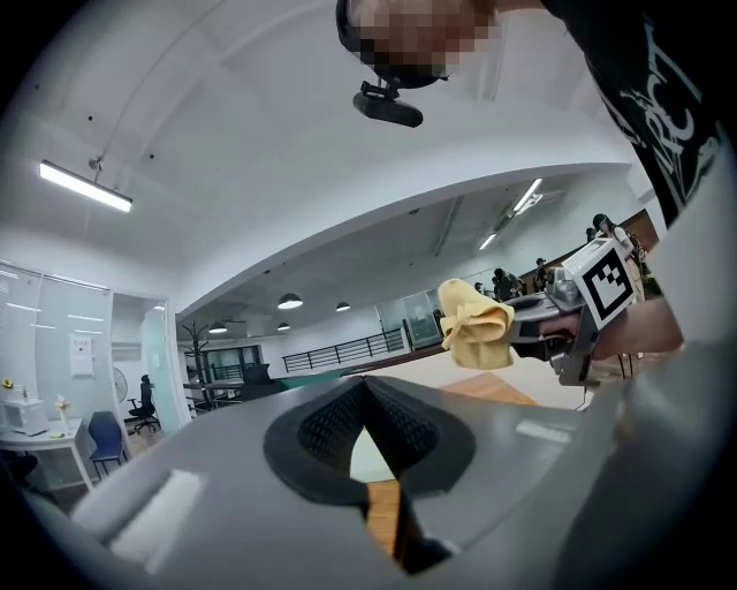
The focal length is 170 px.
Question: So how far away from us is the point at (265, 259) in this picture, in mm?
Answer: About 1514 mm.

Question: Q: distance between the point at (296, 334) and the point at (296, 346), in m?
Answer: Approximately 0.460 m.

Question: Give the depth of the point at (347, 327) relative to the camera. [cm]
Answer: Roughly 605.0 cm from the viewpoint.

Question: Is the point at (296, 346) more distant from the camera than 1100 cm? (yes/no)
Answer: no

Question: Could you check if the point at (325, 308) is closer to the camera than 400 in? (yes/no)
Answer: yes

